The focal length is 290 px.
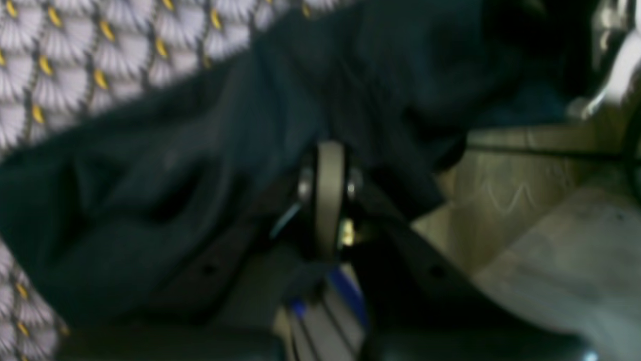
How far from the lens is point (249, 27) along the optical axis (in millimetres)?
184

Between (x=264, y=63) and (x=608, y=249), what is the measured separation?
1.78 metres

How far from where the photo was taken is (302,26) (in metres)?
0.19

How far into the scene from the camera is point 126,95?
0.17 metres

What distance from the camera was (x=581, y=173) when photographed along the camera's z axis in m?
1.42

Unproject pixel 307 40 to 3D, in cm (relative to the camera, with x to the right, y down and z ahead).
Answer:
(-0.9, -9.5, 19.3)

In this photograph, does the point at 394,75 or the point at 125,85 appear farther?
the point at 394,75

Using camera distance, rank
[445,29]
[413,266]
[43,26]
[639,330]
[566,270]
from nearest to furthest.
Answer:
[413,266]
[43,26]
[445,29]
[639,330]
[566,270]

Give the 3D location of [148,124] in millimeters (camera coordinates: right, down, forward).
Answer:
(-106, -34, 176)

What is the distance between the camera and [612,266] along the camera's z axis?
1.21 m

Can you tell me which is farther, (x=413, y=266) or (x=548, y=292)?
(x=548, y=292)

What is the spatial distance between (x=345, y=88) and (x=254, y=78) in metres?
0.06

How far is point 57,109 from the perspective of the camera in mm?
159

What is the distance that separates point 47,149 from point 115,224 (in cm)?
5.5

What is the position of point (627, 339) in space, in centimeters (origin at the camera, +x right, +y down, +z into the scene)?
(112.9, 58.7, 101.4)

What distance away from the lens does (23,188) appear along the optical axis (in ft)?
0.52

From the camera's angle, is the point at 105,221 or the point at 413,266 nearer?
the point at 413,266

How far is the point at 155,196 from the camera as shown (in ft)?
0.58

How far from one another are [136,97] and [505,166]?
55.38 inches

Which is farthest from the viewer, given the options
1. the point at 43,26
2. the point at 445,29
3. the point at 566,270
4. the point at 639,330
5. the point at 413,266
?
the point at 566,270

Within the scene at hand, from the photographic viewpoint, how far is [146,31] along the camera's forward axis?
165 millimetres

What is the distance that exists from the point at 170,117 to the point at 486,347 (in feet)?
0.63

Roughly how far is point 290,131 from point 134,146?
3.77 inches
